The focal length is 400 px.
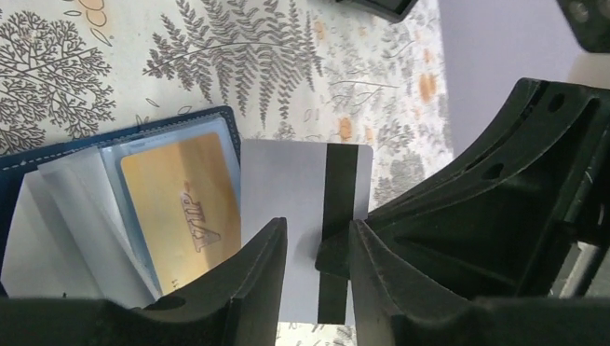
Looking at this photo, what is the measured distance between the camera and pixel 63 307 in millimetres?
34

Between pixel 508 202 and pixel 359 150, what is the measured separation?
62mm

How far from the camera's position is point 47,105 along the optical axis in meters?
0.151

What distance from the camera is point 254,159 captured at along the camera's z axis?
0.162m

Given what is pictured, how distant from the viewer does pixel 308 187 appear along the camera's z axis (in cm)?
16.5

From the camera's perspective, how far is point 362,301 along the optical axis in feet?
0.312

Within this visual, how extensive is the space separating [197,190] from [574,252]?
0.154m

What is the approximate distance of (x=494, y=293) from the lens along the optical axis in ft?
0.509

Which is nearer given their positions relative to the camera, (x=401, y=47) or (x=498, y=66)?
(x=401, y=47)

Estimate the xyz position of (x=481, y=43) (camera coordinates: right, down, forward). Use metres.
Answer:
(0.282, -0.207, 0.626)

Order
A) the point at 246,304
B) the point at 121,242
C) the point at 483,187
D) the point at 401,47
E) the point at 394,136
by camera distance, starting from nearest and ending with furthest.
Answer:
the point at 246,304, the point at 121,242, the point at 483,187, the point at 394,136, the point at 401,47

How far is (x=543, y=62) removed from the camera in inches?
22.77

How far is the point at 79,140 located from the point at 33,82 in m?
0.025

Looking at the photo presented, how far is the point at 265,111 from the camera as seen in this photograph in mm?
254

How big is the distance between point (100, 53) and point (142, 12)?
1.25 inches

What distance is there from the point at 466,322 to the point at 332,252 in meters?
0.132

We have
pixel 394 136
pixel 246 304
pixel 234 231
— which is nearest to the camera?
pixel 246 304

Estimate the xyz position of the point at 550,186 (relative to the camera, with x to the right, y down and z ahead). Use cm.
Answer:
(9.0, 0.5, 14.1)

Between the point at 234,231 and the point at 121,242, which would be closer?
the point at 121,242

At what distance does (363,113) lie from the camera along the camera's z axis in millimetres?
368

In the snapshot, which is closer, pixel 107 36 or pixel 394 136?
pixel 107 36

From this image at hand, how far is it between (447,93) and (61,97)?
608 mm

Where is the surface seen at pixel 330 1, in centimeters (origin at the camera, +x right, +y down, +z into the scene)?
(2.1, -14.3, 33.3)
